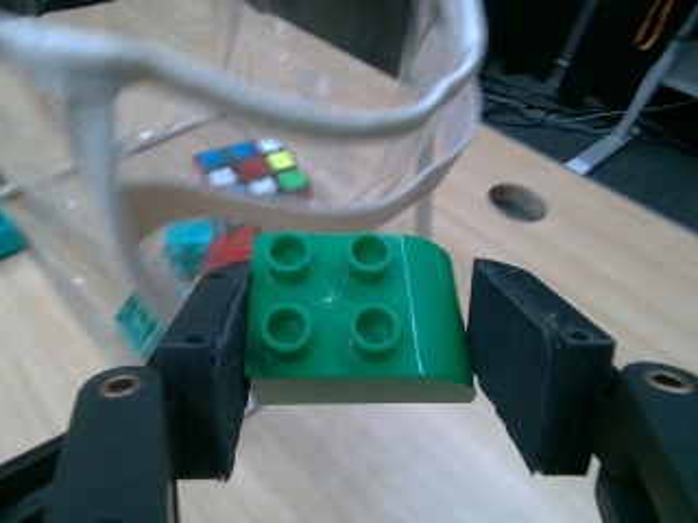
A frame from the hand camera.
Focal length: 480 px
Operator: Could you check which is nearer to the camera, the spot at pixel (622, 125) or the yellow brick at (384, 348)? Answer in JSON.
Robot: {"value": null}
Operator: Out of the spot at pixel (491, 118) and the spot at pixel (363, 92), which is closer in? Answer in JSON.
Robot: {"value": "spot at pixel (363, 92)"}
